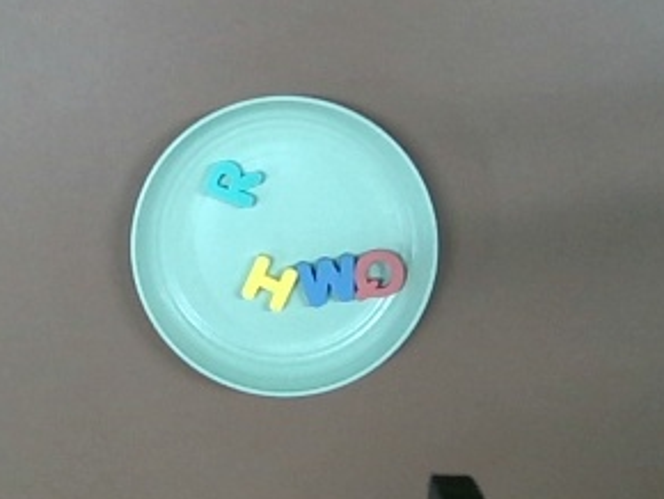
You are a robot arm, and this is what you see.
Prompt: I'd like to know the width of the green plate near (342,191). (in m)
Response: 0.201 meters.

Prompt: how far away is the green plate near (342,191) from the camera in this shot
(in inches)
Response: 23.4 inches.

